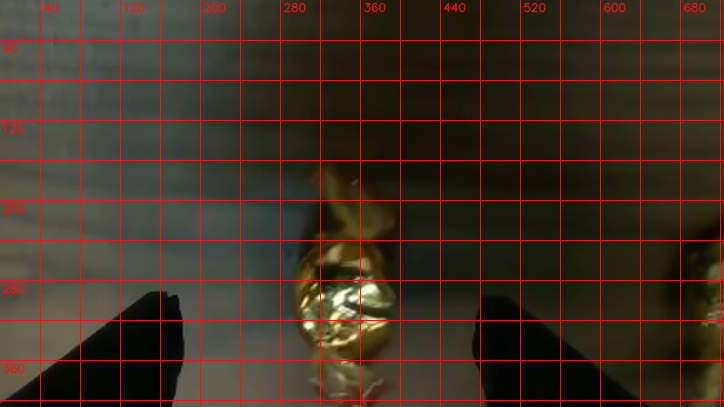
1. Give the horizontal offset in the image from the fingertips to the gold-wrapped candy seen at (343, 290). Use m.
0.001 metres right.
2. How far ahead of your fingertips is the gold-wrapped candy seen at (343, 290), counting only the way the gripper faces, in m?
0.011 metres.
